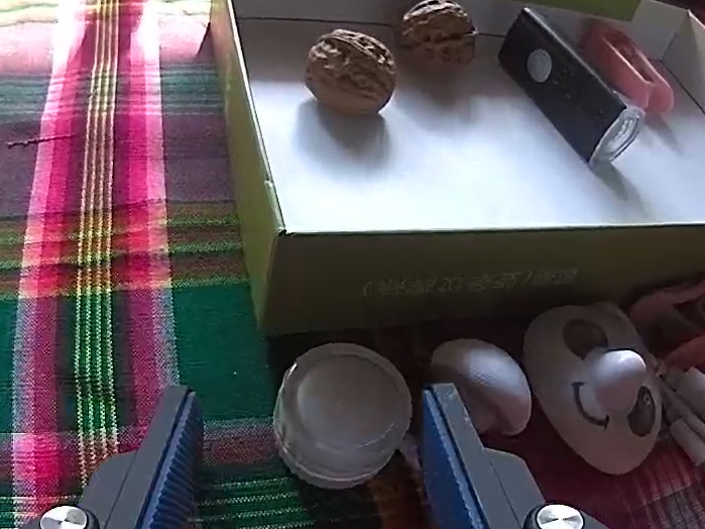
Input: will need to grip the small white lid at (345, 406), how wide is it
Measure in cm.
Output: 2.7 cm
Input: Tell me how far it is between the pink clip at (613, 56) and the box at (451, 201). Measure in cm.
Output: 13.2 cm
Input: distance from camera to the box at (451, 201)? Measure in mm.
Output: 187 mm
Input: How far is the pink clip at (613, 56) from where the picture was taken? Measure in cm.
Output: 24.7 cm
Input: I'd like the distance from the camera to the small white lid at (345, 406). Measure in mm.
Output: 121 mm
